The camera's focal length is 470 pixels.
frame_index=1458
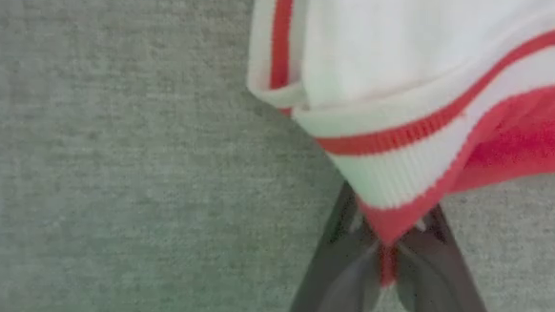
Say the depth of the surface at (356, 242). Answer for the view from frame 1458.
about 8 cm

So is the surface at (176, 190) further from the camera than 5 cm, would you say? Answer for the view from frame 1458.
yes

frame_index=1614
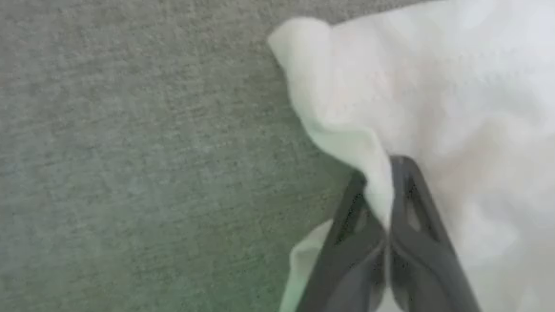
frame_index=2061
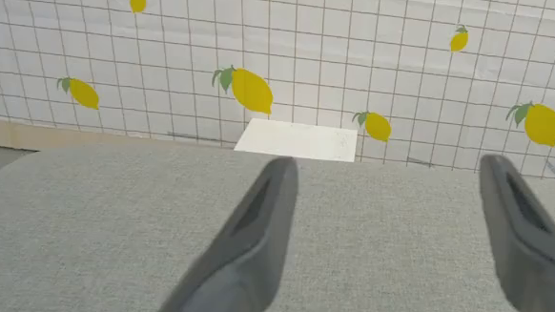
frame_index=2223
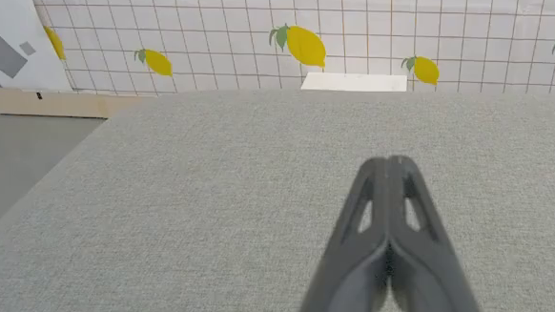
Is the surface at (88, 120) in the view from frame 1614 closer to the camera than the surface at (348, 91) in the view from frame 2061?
yes

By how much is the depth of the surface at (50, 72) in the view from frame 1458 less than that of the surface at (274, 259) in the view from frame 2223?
20 cm

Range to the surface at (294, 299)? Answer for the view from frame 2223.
about 27 cm

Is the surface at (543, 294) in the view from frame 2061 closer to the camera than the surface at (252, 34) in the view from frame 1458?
yes

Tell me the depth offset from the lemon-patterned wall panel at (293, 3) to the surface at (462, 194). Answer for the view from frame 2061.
about -44 cm

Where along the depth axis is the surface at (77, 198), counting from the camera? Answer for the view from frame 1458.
about 10 cm

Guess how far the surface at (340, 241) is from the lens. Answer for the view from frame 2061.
about 33 cm

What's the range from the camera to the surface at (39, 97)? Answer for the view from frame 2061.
about 104 cm

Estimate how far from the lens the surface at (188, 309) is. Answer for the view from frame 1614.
about 10 cm

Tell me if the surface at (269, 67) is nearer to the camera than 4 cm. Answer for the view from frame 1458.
no

